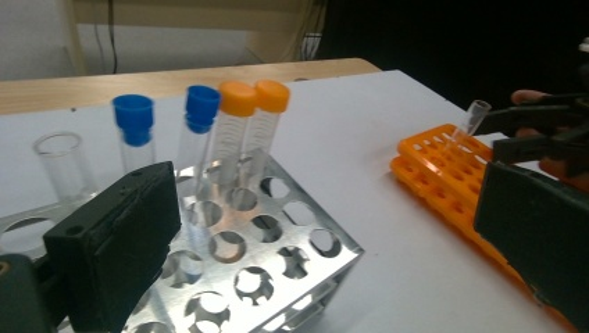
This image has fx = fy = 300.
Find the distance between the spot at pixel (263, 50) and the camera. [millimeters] It's 2162 millimeters away.
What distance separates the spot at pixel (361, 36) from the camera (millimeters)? It's 1442 millimeters away.
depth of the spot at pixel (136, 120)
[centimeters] Roughly 12.6 centimeters.
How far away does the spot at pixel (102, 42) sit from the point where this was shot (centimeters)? Approximately 137.3 centimeters.
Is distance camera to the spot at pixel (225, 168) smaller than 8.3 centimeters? No
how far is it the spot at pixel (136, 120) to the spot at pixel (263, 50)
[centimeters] Somewhere around 219.9 centimeters.
